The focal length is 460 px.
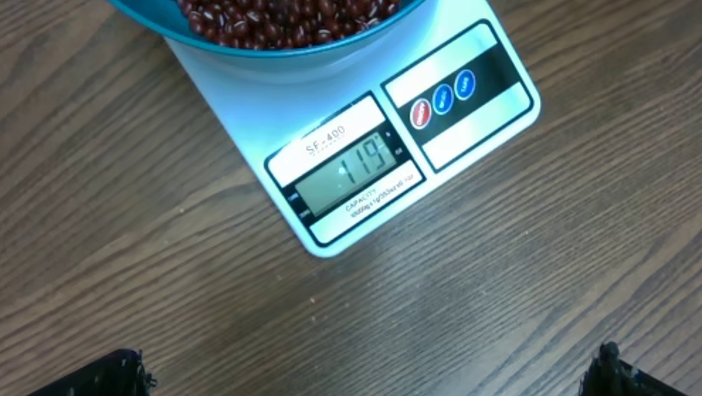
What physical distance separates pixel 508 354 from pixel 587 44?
0.189 m

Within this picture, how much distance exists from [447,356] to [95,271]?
0.204 m

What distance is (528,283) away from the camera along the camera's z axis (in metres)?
0.264

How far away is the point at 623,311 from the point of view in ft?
0.868

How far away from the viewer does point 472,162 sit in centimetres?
26.6

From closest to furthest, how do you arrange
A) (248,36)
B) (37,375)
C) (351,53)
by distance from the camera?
(248,36) < (351,53) < (37,375)

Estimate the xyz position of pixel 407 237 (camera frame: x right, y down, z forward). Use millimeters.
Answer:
(33, 23, 264)

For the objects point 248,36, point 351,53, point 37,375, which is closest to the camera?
point 248,36

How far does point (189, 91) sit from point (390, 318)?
172 millimetres

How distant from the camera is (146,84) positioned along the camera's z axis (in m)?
0.265

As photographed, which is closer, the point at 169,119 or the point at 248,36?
the point at 248,36

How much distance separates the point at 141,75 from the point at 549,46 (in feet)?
0.774

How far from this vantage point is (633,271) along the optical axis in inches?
10.45

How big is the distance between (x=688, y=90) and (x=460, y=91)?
0.484 ft

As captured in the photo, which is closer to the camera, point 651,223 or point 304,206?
point 304,206

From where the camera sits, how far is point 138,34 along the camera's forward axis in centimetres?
26.6

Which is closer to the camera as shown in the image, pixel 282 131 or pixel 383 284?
pixel 282 131

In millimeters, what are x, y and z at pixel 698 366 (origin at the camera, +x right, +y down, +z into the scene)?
(211, 103, 264)

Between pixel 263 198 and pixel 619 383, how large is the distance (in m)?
0.210

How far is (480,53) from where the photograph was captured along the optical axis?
24.7 cm

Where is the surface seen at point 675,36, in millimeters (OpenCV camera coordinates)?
(197, -98, 271)

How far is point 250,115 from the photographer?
0.241 meters

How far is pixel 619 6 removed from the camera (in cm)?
27.1
